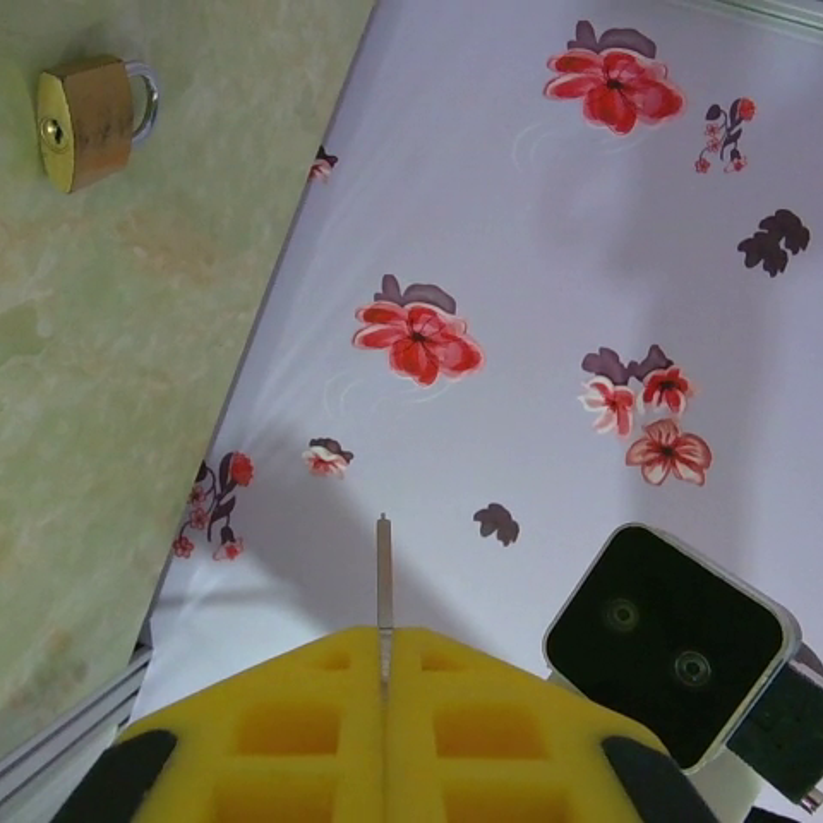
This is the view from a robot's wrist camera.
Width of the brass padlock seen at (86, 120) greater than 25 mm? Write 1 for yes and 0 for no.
1

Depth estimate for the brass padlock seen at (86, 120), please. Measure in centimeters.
27.1

